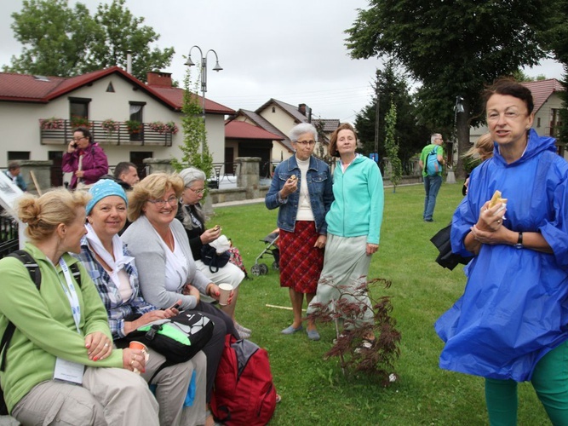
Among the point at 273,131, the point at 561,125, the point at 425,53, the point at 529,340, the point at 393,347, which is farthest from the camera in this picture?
the point at 273,131

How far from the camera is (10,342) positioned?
235 centimetres

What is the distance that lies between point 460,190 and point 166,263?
18.9 metres

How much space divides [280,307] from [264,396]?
2.23 metres

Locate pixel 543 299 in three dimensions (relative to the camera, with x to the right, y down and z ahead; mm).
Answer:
(1187, 395, 2246)

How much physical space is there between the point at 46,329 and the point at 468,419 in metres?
2.58

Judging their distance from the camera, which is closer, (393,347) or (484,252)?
(484,252)

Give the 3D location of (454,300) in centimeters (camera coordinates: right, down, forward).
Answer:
(194, 99, 560)

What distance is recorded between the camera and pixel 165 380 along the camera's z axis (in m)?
2.80

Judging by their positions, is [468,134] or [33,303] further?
[468,134]

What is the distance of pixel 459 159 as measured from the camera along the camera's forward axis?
2828 centimetres

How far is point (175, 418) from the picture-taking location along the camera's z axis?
9.27ft

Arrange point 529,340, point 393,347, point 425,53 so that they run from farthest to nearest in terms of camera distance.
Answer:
1. point 425,53
2. point 393,347
3. point 529,340

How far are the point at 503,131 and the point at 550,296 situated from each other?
805 mm

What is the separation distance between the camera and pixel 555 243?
218cm

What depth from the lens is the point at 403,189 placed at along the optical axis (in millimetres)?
22663

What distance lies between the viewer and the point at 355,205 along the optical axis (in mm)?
4240

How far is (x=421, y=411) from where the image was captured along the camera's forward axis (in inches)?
130

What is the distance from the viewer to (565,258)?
222 cm

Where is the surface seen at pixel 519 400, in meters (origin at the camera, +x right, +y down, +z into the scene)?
(1.64, 1.30, 3.43)

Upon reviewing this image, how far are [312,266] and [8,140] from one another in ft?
88.3

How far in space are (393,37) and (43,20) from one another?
3529cm

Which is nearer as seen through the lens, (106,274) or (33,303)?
(33,303)
